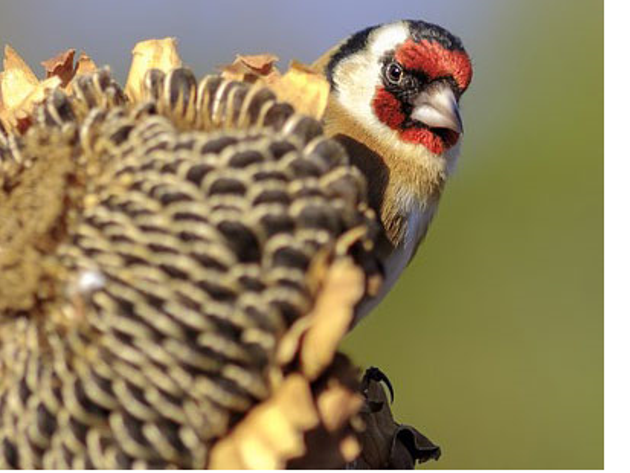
Depth reading at the bird @ (397, 127) in meters?
About 0.323 m.
